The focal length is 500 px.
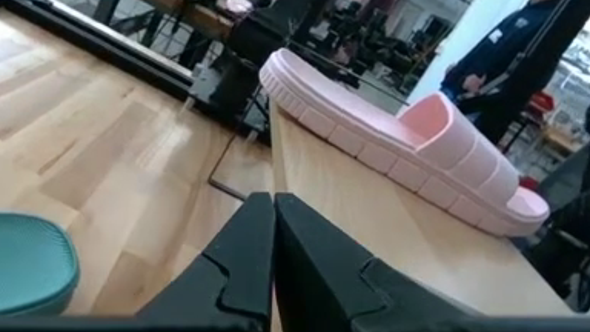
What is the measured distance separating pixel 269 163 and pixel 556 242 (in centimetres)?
51.7

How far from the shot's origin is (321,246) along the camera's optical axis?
79 mm

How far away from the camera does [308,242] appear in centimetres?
8.1

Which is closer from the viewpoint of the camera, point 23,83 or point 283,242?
point 283,242

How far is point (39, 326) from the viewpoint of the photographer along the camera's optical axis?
0.032m

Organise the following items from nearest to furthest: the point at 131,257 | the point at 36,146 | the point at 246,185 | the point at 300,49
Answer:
the point at 131,257, the point at 36,146, the point at 246,185, the point at 300,49

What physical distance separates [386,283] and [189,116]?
2.105 ft

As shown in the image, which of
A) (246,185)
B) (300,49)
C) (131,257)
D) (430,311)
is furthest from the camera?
(300,49)

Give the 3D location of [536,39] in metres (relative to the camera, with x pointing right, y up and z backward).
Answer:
(0.324, 0.172, -0.701)

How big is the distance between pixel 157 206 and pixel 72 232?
0.102m

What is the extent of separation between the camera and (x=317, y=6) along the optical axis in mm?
730

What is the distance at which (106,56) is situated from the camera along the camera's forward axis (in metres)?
0.705

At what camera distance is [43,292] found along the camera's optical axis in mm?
254

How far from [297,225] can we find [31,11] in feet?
2.432

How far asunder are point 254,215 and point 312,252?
1.7 centimetres

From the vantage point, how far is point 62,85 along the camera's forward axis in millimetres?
548

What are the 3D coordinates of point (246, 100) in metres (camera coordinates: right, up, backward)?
(-0.075, 0.100, -0.752)

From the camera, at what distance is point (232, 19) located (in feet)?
5.848

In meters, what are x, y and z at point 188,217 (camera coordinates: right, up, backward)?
(-0.100, -0.048, -0.460)

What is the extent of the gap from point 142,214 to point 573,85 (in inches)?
180.28

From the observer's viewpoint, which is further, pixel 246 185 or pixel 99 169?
pixel 246 185

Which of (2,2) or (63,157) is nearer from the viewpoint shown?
(63,157)

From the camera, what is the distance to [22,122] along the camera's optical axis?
0.439 m
